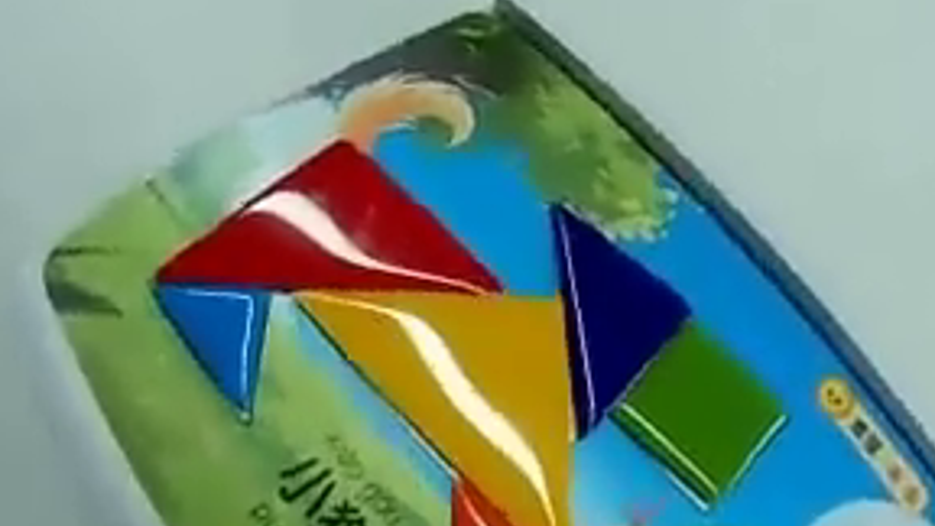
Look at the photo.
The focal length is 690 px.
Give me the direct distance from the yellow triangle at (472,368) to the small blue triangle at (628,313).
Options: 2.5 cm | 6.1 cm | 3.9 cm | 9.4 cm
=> 3.9 cm
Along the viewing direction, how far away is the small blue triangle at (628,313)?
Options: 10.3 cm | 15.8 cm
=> 15.8 cm
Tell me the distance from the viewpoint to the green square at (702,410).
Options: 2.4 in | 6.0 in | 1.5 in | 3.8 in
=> 6.0 in
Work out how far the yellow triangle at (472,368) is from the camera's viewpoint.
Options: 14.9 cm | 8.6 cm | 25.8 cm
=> 14.9 cm
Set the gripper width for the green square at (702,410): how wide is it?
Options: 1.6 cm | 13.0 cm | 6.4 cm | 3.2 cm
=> 3.2 cm
